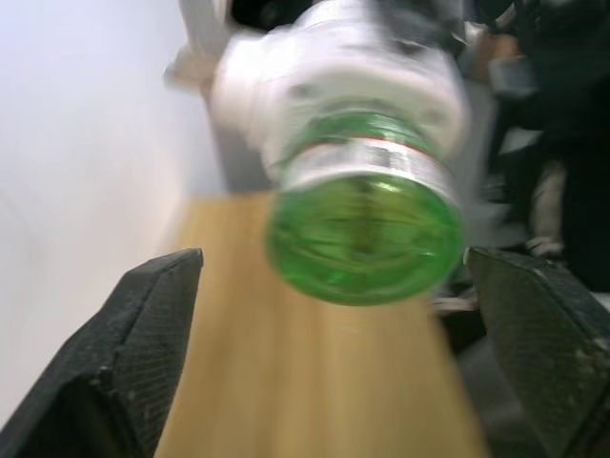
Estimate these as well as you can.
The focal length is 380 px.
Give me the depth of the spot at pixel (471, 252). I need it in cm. 9.8
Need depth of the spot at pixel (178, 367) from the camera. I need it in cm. 7.9
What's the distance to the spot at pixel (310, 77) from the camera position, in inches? 4.0
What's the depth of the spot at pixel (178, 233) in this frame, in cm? 48.6
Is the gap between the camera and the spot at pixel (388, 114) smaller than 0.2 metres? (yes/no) yes
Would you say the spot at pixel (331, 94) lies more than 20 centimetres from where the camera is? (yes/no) no
